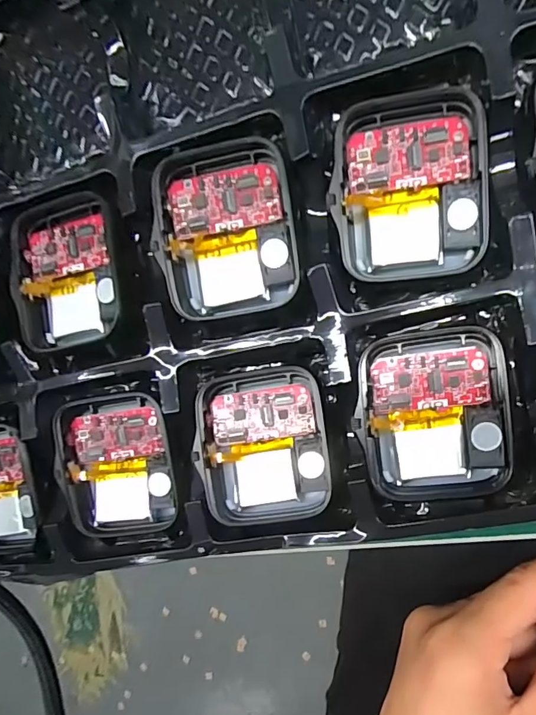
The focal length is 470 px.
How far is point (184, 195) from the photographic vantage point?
0.458ft

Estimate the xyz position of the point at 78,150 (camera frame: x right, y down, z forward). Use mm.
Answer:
(-53, -57, 162)

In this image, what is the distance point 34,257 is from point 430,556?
1.057 ft

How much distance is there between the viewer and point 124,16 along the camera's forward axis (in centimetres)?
16.2

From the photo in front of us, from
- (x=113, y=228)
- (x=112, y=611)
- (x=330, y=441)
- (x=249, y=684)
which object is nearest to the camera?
(x=330, y=441)

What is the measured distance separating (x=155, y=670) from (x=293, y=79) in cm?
108.6

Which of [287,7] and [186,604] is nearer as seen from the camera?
[287,7]

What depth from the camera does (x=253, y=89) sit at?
0.469 ft

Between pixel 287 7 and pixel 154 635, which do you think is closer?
pixel 287 7

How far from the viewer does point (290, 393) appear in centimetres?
13.3

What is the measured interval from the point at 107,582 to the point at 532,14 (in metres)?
1.054

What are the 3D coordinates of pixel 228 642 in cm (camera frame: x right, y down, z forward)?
(-7.9, 56.8, 86.8)

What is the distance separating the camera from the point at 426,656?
15.8cm

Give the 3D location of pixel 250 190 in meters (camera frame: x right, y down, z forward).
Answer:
(-0.003, -0.041, 0.135)

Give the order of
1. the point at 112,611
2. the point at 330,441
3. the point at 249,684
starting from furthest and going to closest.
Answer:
the point at 112,611, the point at 249,684, the point at 330,441

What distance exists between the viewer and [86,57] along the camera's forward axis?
16.6cm

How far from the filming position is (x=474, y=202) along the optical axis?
0.117 meters

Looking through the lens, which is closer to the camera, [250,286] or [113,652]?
[250,286]

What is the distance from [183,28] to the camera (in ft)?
0.505

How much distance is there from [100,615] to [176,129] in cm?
105.0

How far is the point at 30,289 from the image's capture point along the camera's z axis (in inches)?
6.33

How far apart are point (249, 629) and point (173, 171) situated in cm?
93.0

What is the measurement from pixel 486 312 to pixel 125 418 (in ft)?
0.357
